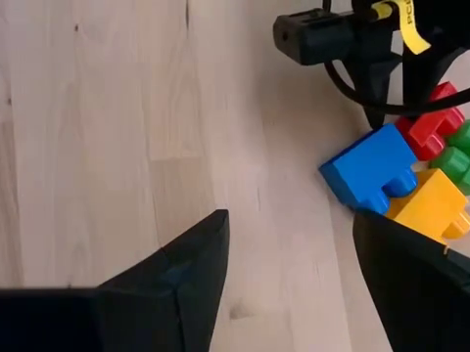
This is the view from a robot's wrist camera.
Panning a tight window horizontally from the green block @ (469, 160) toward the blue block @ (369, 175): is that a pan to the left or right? left
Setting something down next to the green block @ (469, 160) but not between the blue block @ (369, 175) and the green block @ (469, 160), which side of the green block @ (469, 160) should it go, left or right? right
